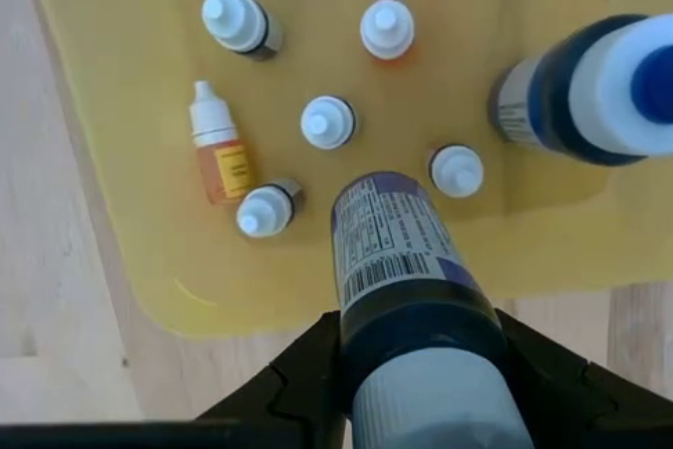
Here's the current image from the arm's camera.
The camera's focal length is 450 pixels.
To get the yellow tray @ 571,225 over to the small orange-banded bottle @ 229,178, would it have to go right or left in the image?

left

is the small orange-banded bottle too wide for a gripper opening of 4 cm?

no

